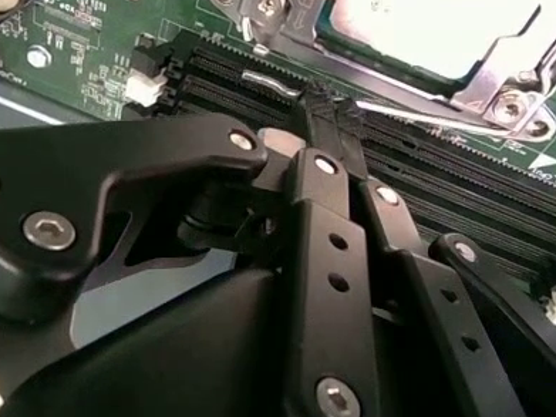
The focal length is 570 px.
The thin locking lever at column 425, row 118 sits 160mm from the camera.
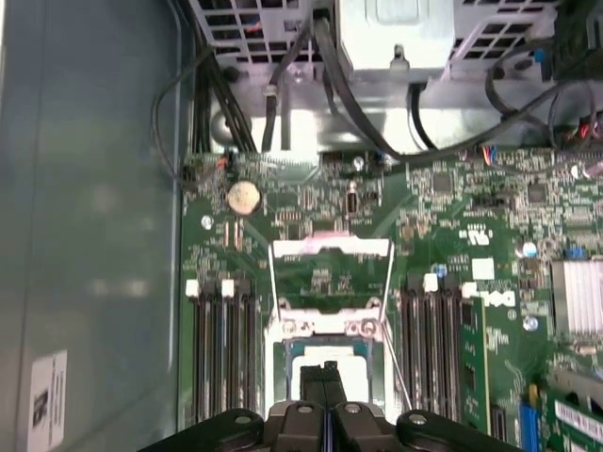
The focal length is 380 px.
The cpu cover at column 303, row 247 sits 226mm from the camera.
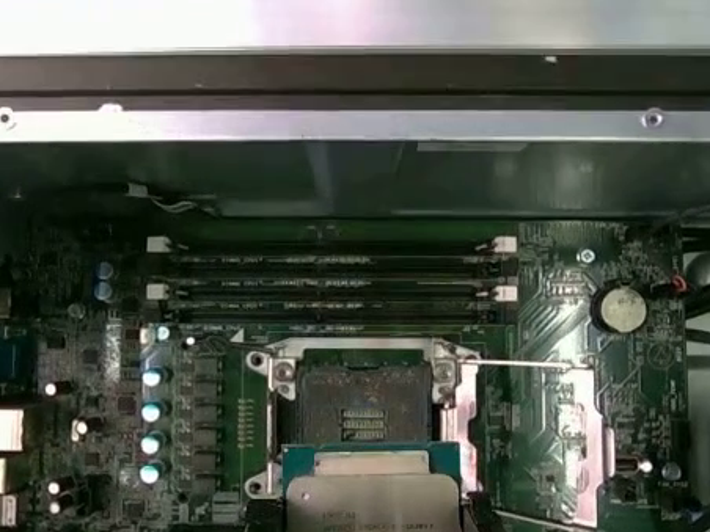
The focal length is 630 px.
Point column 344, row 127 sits 132mm from the camera.
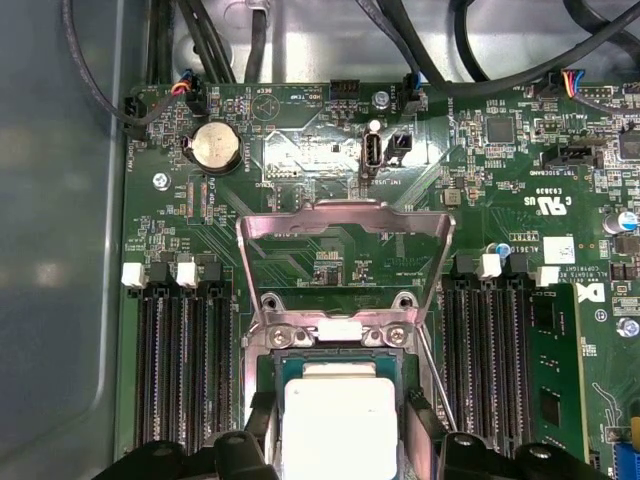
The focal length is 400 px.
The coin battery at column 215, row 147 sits 165mm from the camera.
